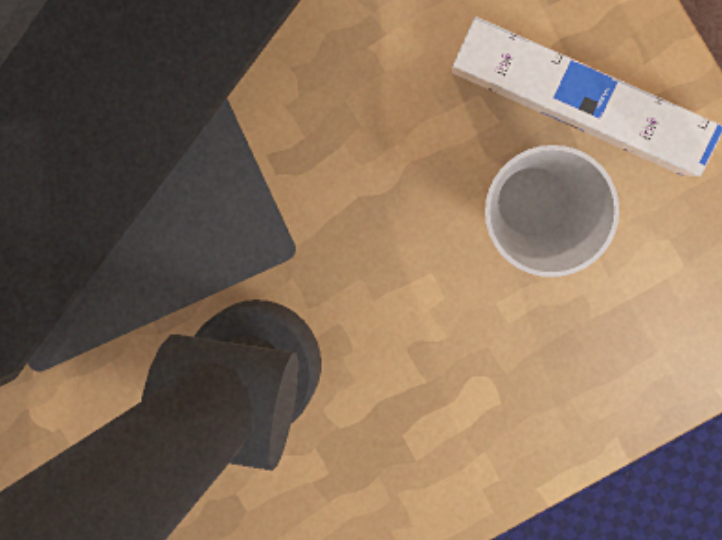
1. Which of these two is further from the camera: the box seen at 586,100, the point at 129,287?
The point at 129,287
2. The point at 664,138 and the point at 186,307: which one is nearer to the camera?
The point at 664,138
3. For this image, determine the depth of the cup seen at 552,210. No need to be exact.
Approx. 22 inches
4. Quick one: depth of the point at 664,131? No need to be exact.
Approx. 19 inches
5. Measure the box seen at 586,100 to the point at 129,287, straight line. No need to be exact.
Approx. 15 inches
6. how far apart the cup seen at 552,210 and the point at 664,131
No need to be exact.
Approx. 4 inches
7. Tell me how far it is between the point at 186,307 and the point at 252,340. No need to be exact.
Approx. 3 inches
8. distance from camera to the point at 647,425? No need to be exact.
Approx. 23 inches
